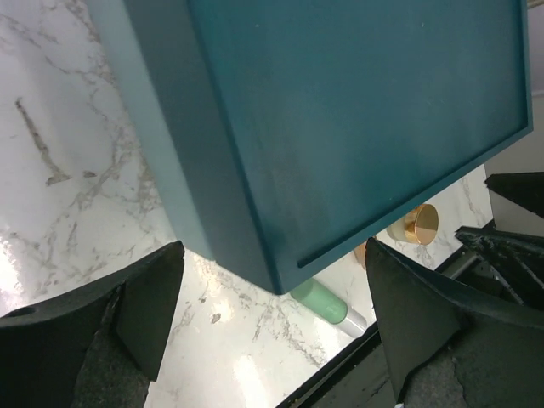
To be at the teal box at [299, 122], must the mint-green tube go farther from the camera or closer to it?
closer
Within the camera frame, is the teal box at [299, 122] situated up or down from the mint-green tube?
up
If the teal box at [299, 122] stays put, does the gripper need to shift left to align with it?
nope
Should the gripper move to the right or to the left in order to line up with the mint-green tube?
right
